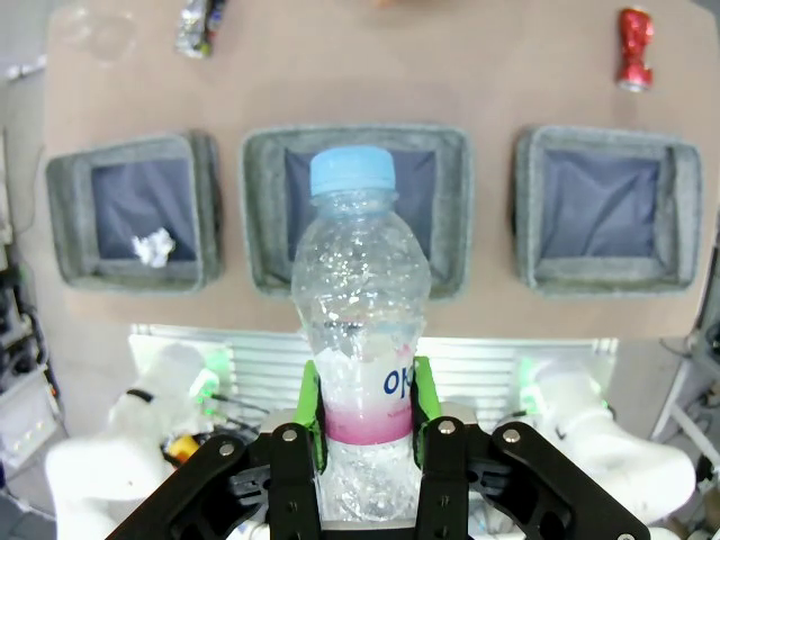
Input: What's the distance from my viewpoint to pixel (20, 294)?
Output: Approximately 170.0 cm
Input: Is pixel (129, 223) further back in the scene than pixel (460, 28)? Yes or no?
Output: Yes
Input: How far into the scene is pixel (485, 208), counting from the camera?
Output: Approximately 55.3 cm
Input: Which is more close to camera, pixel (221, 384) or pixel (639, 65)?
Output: Pixel (639, 65)
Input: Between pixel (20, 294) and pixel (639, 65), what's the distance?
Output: Approximately 260.9 cm
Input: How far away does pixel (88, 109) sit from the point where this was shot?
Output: Approximately 54.4 cm
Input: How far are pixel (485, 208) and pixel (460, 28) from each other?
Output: Approximately 25.9 cm
